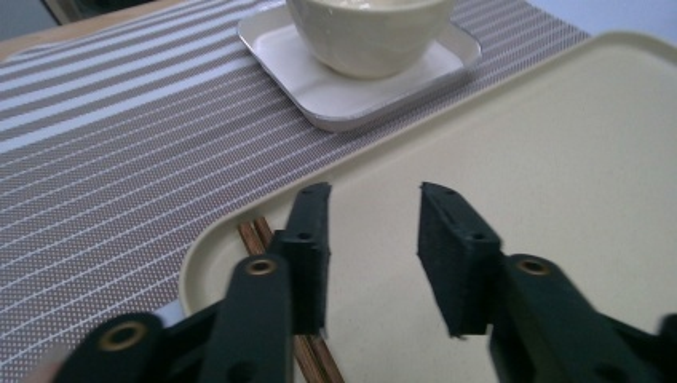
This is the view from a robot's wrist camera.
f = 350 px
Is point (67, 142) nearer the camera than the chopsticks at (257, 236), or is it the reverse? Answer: the chopsticks at (257, 236)
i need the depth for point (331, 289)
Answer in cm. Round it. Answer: 17 centimeters
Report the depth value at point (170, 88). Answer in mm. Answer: 256 millimeters
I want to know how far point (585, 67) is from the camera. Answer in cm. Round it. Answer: 27 centimeters
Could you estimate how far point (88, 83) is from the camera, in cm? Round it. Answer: 26 centimeters
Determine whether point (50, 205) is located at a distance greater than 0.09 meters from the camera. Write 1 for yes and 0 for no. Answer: 1
